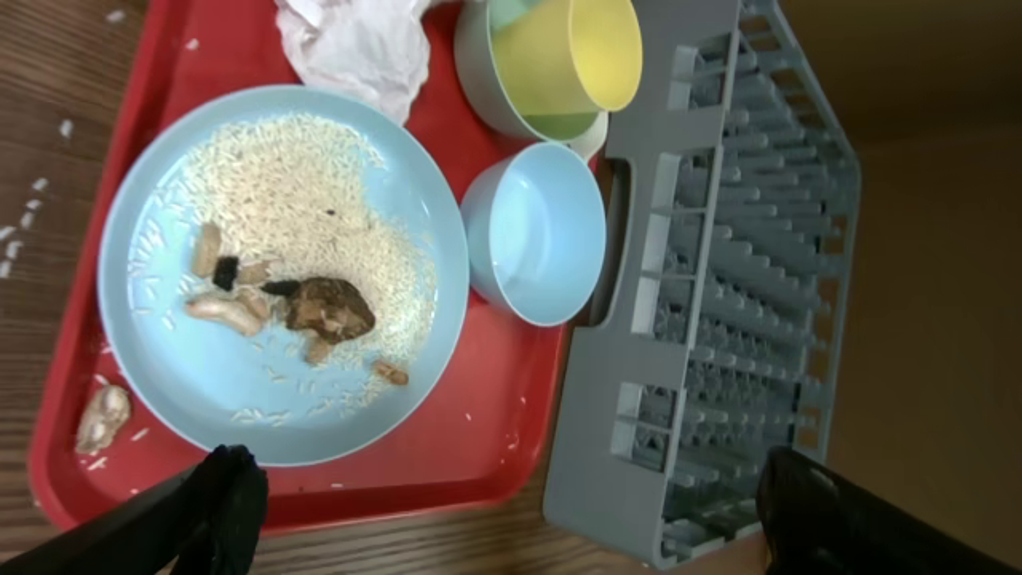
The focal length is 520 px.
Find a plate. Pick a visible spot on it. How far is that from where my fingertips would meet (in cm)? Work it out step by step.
Where the fingertips would meet: at (506, 472), depth: about 9.5 cm
Plate: at (197, 369), depth: about 23.4 cm
Forward = object depth - fingertip depth = 23.4 - 9.5 = 13.9 cm
Right of the fingertips: about -14.2 cm
Down from the fingertips: about 0.3 cm
Total distance = sqrt(forward^2 + right^2 + down^2) = sqrt(13.9^2 + (-14.2)^2 + 0.3^2) = 19.9 cm
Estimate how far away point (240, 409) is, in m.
0.25
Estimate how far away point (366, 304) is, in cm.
26.9
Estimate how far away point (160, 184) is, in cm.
21.4
